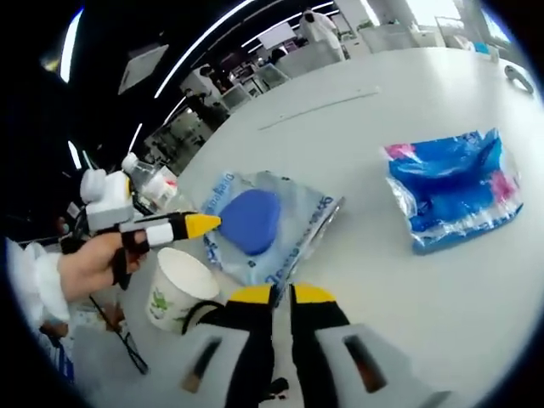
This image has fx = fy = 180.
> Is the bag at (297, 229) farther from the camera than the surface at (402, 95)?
No
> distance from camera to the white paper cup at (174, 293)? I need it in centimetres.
12.8 centimetres
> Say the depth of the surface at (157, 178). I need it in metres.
0.250 metres
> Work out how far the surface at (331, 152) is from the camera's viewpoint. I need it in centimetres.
21.6 centimetres
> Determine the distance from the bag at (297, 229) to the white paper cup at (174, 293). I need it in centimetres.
13.0 centimetres
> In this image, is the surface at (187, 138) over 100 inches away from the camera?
Yes
